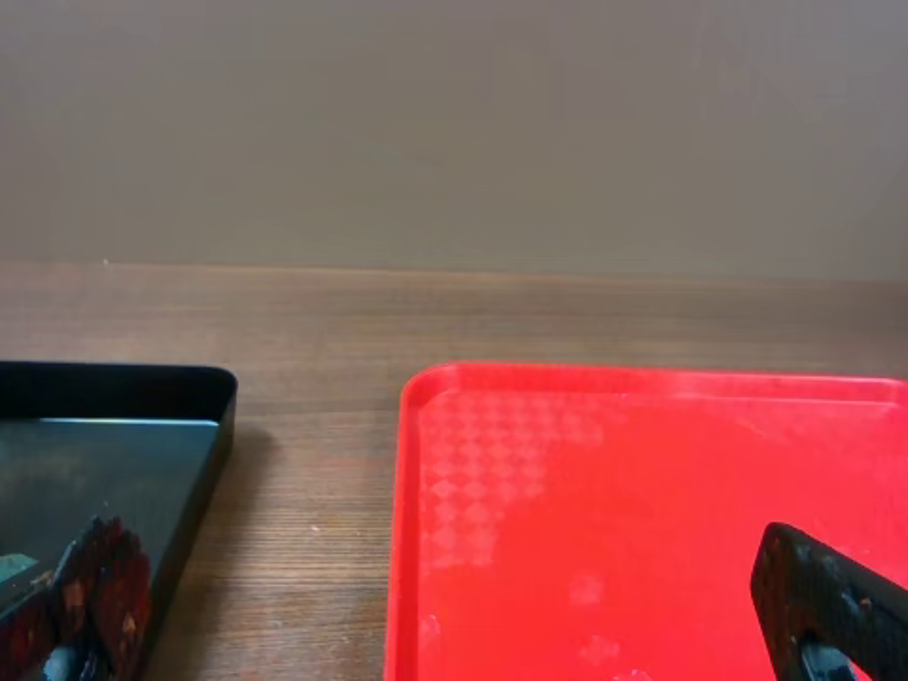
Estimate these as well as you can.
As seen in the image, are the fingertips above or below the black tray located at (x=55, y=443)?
Below.

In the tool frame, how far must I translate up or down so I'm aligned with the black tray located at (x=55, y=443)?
13.8 centimeters down.

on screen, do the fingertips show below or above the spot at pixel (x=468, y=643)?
Above.

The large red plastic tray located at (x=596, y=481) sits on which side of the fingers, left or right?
right

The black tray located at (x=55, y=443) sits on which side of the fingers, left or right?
left

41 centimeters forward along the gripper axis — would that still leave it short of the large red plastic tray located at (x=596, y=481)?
No.

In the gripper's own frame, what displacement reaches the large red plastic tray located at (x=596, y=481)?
8.7 centimeters right, 16.1 centimeters down, 21.8 centimeters forward.

